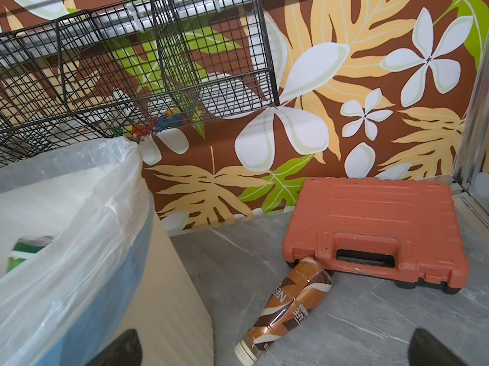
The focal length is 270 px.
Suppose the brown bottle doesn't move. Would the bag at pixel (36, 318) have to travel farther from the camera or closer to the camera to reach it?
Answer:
farther
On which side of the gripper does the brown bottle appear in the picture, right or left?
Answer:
right
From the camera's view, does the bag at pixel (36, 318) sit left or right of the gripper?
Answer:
left
